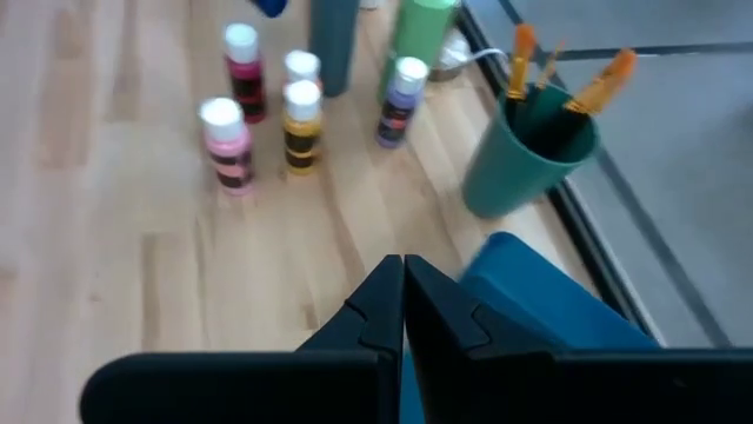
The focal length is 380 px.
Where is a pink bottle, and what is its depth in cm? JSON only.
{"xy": [241, 37], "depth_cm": 31.9}
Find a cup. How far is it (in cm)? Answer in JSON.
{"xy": [511, 174], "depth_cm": 31.4}
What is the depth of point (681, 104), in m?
1.935
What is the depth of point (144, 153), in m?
0.363
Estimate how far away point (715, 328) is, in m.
1.351
